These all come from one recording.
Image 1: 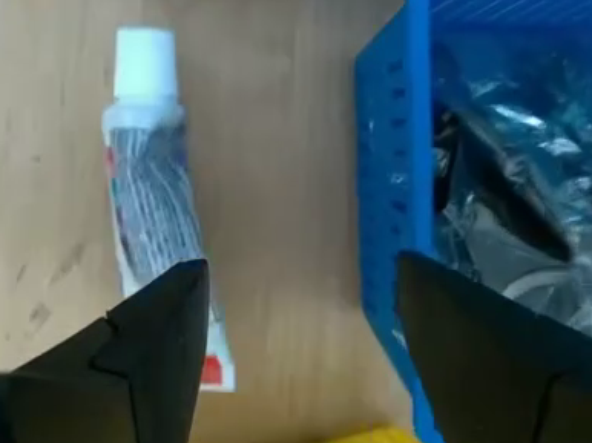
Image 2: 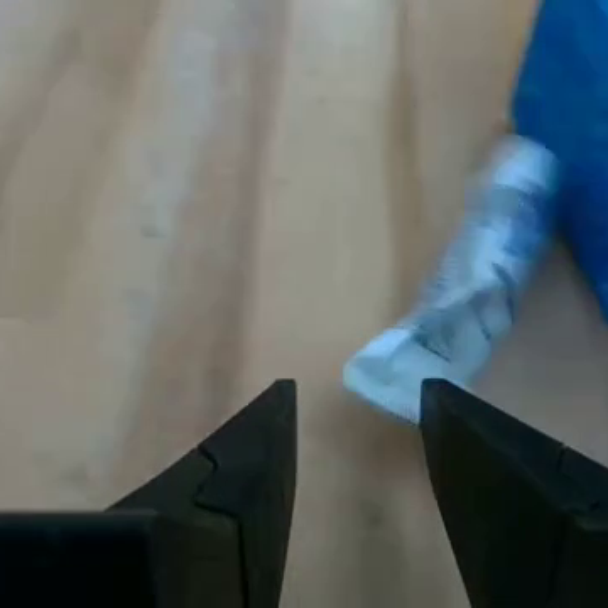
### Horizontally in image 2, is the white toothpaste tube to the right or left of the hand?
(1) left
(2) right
(2) right

